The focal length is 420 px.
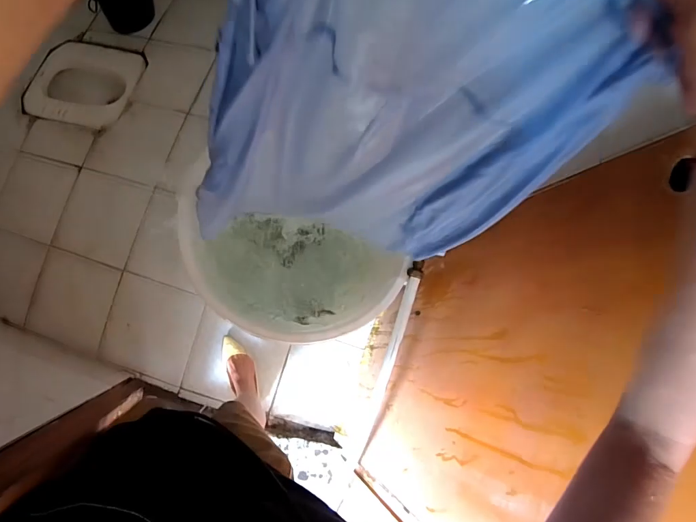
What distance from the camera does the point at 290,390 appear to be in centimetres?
130.0

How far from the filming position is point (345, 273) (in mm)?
915

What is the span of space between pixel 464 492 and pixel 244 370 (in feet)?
2.633

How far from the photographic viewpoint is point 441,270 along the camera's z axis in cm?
96.8

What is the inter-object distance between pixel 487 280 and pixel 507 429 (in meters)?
0.314

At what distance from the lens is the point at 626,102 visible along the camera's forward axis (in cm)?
23.1

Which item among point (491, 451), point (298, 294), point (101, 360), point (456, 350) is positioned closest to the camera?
point (491, 451)

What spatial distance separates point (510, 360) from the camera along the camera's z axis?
0.615 m

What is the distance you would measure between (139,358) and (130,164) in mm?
653

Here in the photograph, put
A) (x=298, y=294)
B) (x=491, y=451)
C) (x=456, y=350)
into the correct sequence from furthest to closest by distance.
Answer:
(x=298, y=294), (x=456, y=350), (x=491, y=451)

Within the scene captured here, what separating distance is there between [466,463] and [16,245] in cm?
144.1

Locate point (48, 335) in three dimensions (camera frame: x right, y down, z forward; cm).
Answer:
(-98.5, 22.3, 112.0)

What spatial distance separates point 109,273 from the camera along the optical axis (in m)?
1.222

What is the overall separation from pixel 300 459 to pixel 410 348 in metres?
0.544

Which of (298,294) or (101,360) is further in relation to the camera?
(101,360)

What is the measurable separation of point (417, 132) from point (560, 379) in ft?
1.198

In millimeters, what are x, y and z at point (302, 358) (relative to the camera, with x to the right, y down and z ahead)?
(-146, 316, 1337)

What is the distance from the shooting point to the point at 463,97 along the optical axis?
13.76 inches

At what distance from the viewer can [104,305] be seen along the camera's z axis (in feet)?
3.941

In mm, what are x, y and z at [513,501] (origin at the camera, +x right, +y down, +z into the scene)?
(227, 300, 451)

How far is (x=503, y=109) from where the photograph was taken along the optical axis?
0.328 m
